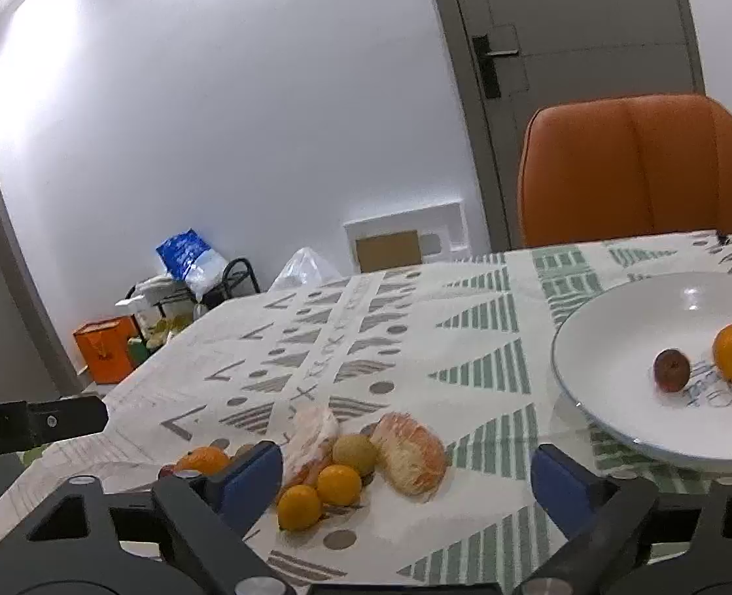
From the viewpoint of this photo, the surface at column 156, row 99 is 1.865 metres away.
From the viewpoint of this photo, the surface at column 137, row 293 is 2.064 metres away.
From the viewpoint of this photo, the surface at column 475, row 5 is 1.420 metres away.
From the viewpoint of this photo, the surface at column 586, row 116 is 0.714 metres away.
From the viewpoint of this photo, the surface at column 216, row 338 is 0.563 metres away.
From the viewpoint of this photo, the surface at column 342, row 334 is 0.466 metres away.
